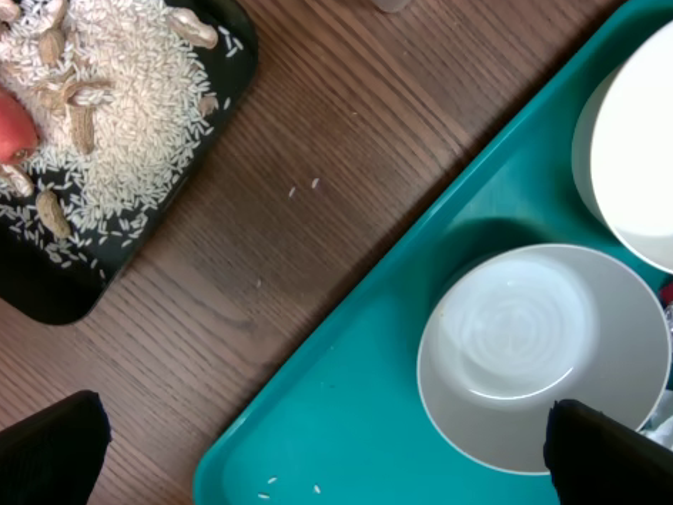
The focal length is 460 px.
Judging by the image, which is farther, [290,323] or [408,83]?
[290,323]

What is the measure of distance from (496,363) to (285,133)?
17.7 centimetres

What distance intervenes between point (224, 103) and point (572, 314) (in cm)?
22.3

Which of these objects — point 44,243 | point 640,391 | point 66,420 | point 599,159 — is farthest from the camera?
point 44,243

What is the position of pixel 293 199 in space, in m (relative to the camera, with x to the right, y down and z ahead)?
(-0.024, -0.030, 0.259)

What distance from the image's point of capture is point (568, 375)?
0.882 ft

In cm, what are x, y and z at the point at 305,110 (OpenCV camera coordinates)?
(-1.7, -7.6, 24.8)

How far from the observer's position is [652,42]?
7.54 inches

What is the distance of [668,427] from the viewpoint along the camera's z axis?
0.841ft

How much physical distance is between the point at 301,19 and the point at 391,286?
0.150 meters

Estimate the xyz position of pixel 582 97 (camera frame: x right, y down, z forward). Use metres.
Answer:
(0.125, -0.079, 0.236)

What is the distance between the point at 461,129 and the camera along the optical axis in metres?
0.249

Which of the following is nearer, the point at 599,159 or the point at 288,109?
the point at 599,159

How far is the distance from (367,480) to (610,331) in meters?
0.170

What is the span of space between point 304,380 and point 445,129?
0.544 feet

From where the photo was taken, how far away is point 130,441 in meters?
0.297

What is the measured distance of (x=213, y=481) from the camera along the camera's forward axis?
0.289 m

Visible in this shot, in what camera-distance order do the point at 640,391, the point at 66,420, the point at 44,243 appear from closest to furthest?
the point at 66,420
the point at 640,391
the point at 44,243

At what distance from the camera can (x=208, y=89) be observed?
0.242 meters

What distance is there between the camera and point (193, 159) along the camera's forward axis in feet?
0.820

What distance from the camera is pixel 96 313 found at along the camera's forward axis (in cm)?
27.8

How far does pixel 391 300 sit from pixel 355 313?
0.071 ft

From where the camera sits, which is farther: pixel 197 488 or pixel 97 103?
pixel 197 488
